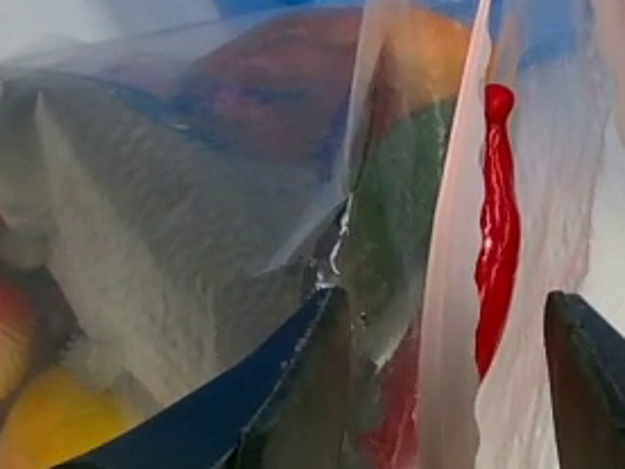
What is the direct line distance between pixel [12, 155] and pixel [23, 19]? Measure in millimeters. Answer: 203 mm
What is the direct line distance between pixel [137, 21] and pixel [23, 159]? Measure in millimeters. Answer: 209 mm
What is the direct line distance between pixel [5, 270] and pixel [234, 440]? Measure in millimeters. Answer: 194 mm
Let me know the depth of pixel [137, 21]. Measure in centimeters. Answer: 45 cm
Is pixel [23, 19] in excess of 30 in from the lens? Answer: no
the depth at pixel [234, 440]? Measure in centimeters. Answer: 9 cm
